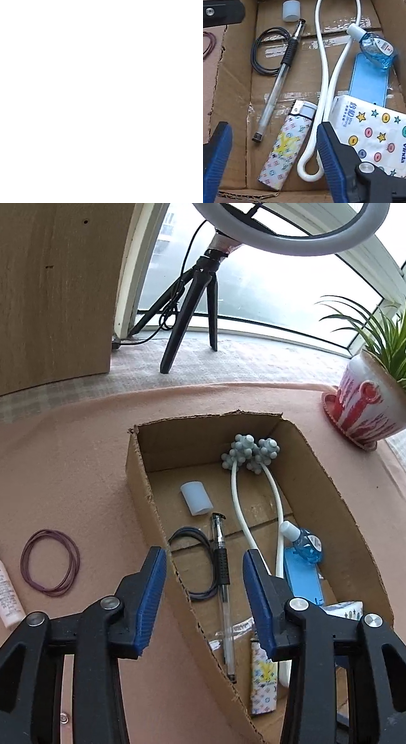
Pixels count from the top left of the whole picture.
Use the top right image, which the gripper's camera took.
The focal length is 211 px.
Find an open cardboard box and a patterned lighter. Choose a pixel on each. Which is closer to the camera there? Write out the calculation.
Open cardboard box: at (232, 71), depth ≈ 19.2 cm
Patterned lighter: at (285, 151), depth ≈ 16.7 cm
Depths: 16.7 < 19.2
Answer: patterned lighter
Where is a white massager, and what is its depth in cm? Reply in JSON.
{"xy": [325, 77], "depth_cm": 19.1}
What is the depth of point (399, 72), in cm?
18.0
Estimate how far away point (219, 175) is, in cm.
8.6
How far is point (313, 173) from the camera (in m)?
0.16
